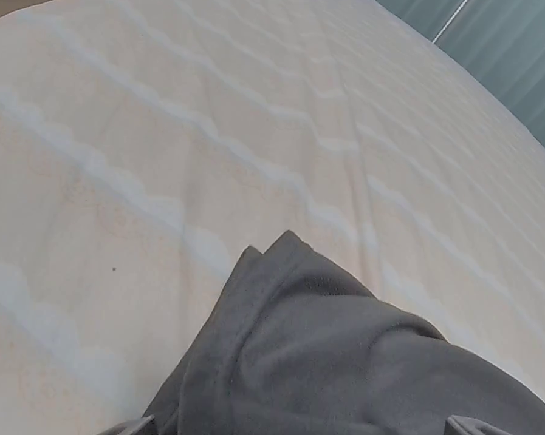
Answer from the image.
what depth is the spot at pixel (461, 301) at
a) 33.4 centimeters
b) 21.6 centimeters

b

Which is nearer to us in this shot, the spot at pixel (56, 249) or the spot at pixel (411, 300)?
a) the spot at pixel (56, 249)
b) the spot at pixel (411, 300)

a

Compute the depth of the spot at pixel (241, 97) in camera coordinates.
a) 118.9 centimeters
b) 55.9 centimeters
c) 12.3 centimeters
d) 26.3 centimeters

d

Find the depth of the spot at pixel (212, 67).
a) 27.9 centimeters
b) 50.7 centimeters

a

